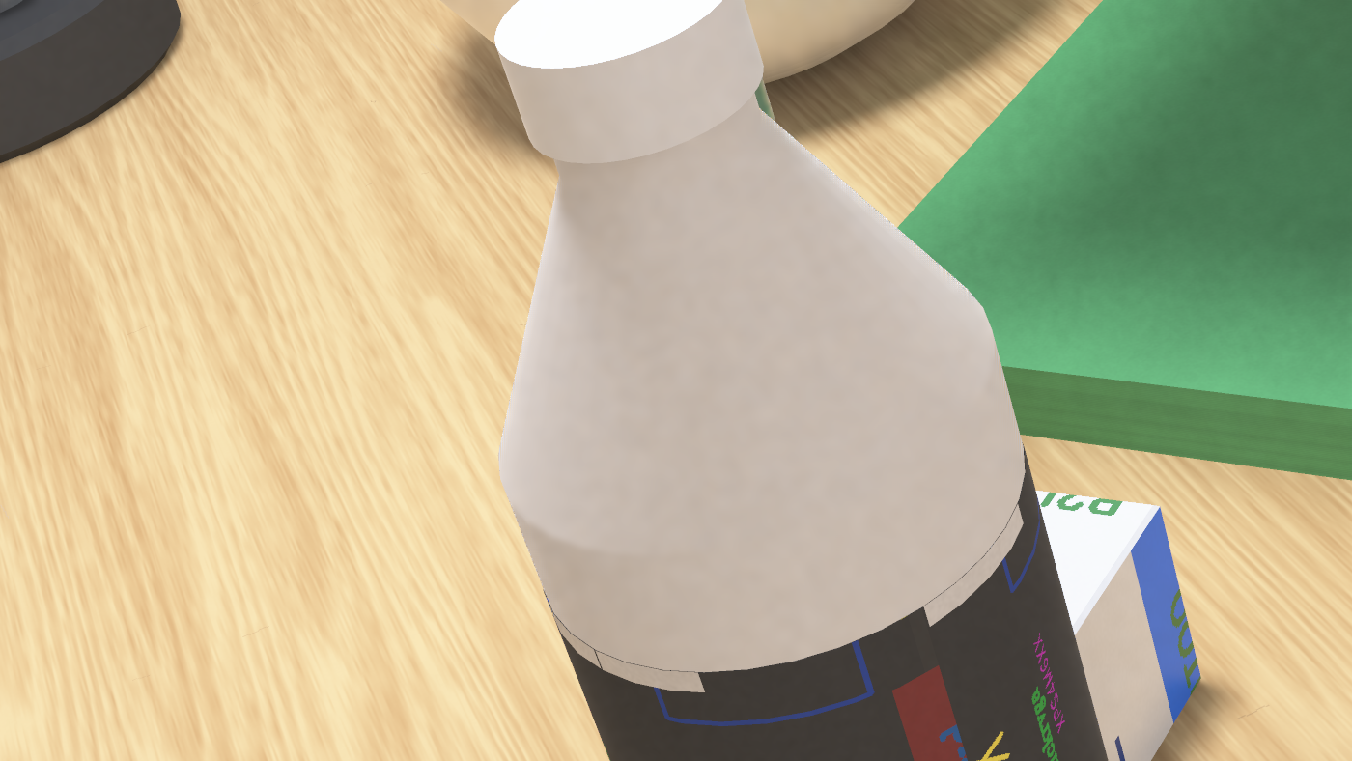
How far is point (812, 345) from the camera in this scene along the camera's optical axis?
340mm

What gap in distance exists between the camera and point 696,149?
33.5cm

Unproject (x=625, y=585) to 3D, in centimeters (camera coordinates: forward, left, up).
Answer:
(34.9, 0.6, -2.5)

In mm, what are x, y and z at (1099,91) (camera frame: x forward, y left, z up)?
(648, -97, 66)

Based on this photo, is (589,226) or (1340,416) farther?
(1340,416)

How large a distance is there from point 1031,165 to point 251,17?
1.088 feet

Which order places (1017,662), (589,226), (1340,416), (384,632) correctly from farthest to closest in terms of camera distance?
(384,632) > (1340,416) > (1017,662) > (589,226)

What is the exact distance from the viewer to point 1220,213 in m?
0.590

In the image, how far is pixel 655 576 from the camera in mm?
345

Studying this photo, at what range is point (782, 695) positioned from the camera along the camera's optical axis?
35.2 centimetres

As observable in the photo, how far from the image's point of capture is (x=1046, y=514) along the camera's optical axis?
483 millimetres

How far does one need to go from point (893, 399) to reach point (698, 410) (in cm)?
2.4

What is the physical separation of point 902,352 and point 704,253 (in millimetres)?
28

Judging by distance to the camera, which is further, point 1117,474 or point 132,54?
point 132,54

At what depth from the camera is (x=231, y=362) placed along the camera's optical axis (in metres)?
0.695

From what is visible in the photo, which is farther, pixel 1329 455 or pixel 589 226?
pixel 1329 455

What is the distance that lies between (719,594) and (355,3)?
54.7 centimetres

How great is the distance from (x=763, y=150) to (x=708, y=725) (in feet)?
0.241

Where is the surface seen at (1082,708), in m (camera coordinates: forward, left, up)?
(0.385, -0.055, -0.045)

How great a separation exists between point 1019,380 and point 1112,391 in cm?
2.1

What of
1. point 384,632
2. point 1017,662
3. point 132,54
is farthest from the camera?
point 132,54

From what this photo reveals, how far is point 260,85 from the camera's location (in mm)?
831

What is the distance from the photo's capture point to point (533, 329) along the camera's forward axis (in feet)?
1.168
